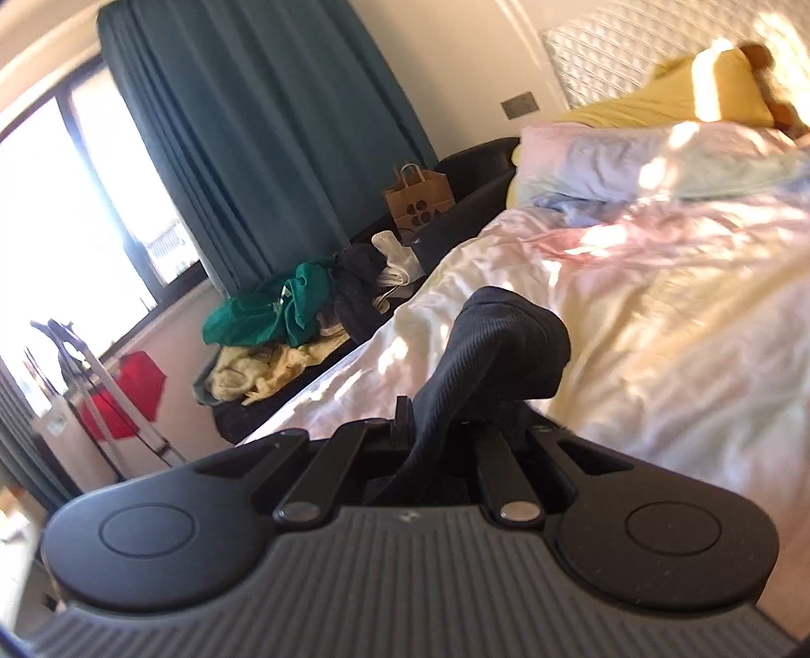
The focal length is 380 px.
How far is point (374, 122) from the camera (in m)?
1.76
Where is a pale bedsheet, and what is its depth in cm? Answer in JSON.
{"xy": [684, 314], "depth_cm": 35.2}
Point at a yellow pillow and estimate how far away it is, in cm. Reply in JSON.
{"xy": [667, 101], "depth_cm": 68.2}
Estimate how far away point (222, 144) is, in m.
1.38
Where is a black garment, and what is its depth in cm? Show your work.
Position in the image: (358, 265)
Endpoints: (333, 293), (377, 293)
Size in pixels = 377 - 333 = 44 px
Physical size ≈ 15.3 cm
Distance = focal length × physical size / size in pixels = 380 × 15.3 / 44 = 132.1 cm
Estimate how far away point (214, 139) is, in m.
1.36
